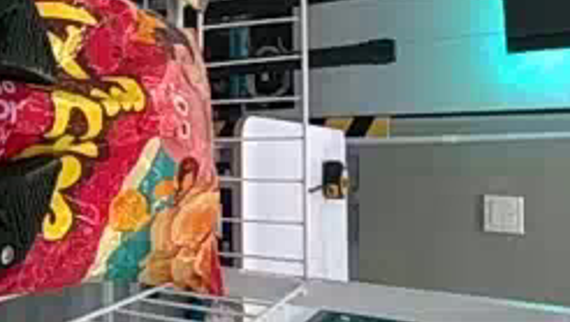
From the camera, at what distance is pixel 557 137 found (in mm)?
1744

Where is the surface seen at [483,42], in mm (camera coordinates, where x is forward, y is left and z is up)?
(1846, -698, 424)

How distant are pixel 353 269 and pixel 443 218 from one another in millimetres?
389

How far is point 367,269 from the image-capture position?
6.530ft

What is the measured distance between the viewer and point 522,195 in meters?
1.797

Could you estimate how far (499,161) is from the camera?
5.967ft

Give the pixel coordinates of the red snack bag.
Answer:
[128, 105]

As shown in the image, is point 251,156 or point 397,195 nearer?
point 251,156

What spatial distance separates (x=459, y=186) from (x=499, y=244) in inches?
8.90

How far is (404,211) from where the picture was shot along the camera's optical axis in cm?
193.8

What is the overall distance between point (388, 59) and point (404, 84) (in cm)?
48.6

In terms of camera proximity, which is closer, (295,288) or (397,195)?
(295,288)

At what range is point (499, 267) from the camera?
182.9cm

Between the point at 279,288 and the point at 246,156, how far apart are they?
48.2cm

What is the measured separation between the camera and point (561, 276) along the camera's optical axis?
1763 millimetres

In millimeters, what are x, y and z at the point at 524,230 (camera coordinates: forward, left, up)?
(1796, -790, -226)

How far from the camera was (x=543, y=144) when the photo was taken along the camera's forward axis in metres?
1.769

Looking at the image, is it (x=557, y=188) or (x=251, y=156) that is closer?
(x=251, y=156)
